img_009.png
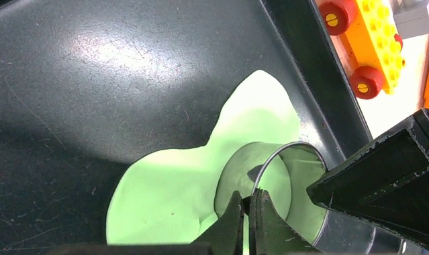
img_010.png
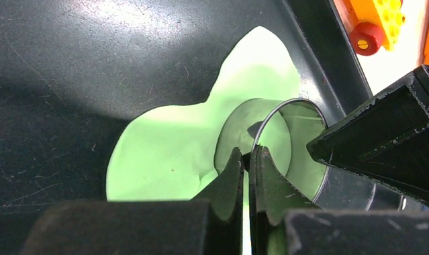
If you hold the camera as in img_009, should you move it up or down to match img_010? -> Down
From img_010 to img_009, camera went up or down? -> Up
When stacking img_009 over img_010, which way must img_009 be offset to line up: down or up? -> Up
